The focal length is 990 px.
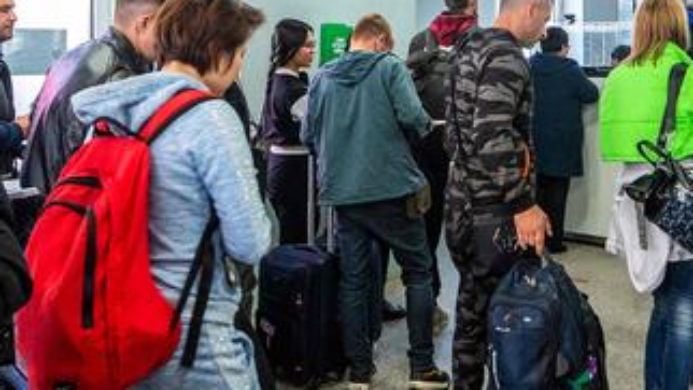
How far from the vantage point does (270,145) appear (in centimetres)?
513

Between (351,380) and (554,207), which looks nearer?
(351,380)

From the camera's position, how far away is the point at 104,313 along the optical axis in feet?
5.40

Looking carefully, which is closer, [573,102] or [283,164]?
[283,164]

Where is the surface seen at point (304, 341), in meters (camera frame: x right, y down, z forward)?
(-0.17, 0.58, 3.91)

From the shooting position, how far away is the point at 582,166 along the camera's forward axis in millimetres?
6450

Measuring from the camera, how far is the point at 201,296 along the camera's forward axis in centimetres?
176

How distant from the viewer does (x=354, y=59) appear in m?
3.91

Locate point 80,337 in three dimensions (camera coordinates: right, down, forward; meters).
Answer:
(-0.45, 0.24, 1.63)

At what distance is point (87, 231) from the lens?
1.67 metres

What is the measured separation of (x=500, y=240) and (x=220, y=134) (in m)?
1.45

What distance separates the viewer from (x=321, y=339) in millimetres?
3943

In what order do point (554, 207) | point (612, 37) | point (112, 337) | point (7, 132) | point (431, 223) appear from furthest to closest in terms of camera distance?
point (612, 37)
point (554, 207)
point (431, 223)
point (7, 132)
point (112, 337)

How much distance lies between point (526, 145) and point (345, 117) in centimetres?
100

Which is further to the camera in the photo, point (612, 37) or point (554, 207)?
point (612, 37)

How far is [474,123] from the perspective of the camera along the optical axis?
3029 millimetres

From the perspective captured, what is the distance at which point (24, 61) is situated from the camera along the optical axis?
5.08m

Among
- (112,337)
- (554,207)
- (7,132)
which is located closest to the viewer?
(112,337)

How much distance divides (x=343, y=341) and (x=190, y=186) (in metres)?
2.33

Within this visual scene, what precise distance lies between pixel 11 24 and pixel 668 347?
249 cm

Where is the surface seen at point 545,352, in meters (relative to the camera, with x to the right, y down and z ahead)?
(0.54, 0.43, 2.76)

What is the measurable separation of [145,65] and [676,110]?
157 cm

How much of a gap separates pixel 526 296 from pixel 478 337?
429mm
